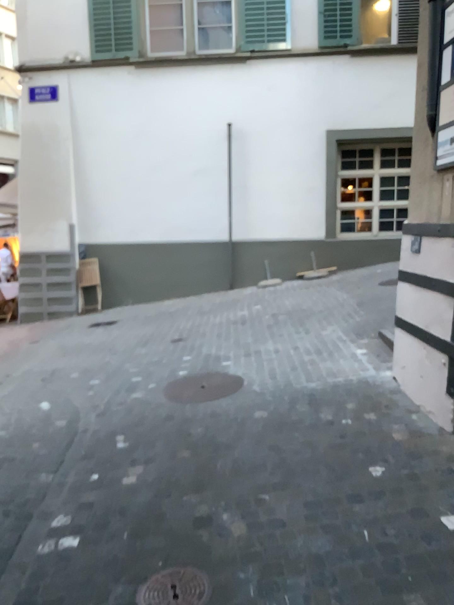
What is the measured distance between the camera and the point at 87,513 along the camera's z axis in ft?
8.55

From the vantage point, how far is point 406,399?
3.56 m

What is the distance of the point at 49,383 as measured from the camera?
190 inches

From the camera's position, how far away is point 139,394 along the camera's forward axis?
14.4 feet

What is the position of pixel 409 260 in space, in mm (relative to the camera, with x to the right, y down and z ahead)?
(1296, -254, 3609)

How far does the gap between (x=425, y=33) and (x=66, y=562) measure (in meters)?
3.55

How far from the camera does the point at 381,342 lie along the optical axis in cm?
497

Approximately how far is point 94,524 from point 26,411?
6.04ft

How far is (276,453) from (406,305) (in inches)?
57.6

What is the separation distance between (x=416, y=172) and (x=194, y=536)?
2646mm

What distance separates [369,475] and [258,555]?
823mm

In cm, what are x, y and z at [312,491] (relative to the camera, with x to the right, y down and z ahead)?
(44, 100, 260)

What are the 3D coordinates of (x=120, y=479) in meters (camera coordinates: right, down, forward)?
(-0.60, 1.05, 2.91)

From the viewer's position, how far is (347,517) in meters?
2.36

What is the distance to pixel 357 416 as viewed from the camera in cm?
341

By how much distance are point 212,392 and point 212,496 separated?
1592 mm

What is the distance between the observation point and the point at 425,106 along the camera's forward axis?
3.29m

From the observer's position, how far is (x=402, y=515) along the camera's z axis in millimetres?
2334
